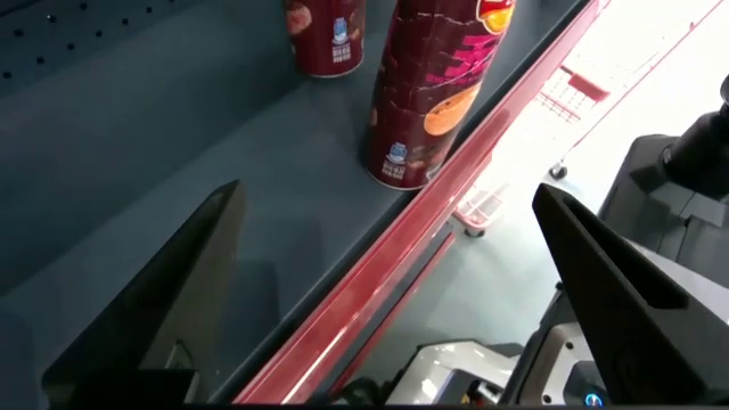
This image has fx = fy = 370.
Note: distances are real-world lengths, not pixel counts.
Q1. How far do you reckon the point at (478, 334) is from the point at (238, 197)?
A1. about 131.0 centimetres

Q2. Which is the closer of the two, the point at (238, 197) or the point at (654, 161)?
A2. the point at (238, 197)

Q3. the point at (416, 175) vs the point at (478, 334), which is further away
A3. the point at (478, 334)

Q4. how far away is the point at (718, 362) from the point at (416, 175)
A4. about 21.6 centimetres

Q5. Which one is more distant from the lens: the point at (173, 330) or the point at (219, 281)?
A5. the point at (219, 281)

